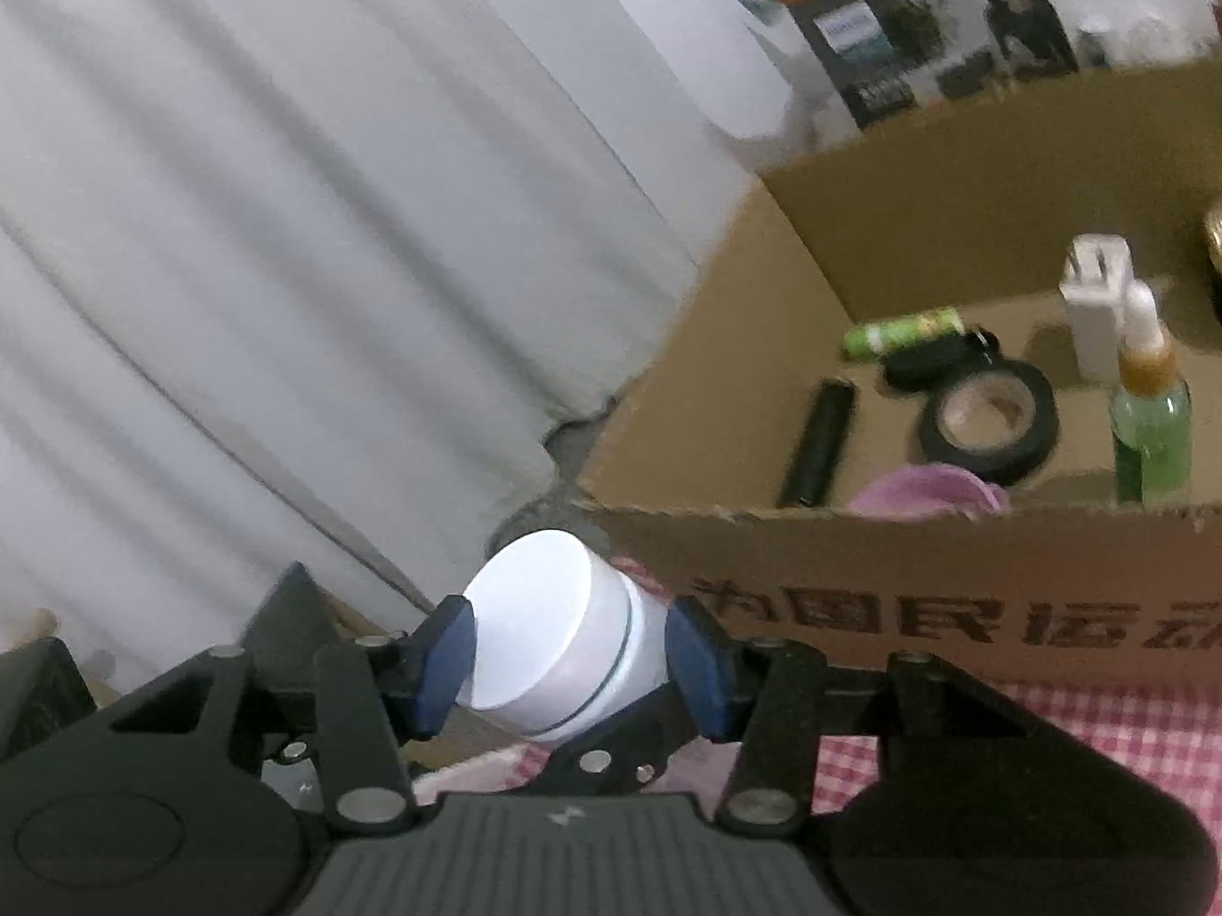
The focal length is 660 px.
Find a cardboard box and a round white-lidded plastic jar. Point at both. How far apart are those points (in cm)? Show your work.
Cardboard box: at (965, 203), depth ~ 26.1 cm
Round white-lidded plastic jar: at (569, 636), depth ~ 12.1 cm
Offset in the image plane ~ 24.8 cm
Depth offset = 26.1 - 12.1 = 14.0 cm
Straight-line distance = sqrt(offset in the image plane**2 + depth offset**2) = sqrt(24.8**2 + 14.0**2) = 28.5 cm
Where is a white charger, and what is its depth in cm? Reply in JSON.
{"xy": [1098, 275], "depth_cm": 20.0}
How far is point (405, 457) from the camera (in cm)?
119.6
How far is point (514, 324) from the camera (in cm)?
133.0
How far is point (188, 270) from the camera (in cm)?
93.3
